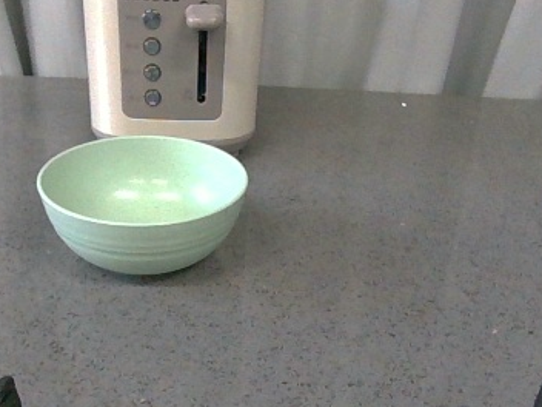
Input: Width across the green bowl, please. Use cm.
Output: Approximately 11.8 centimetres.
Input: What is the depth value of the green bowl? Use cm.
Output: Approximately 46.0 centimetres.
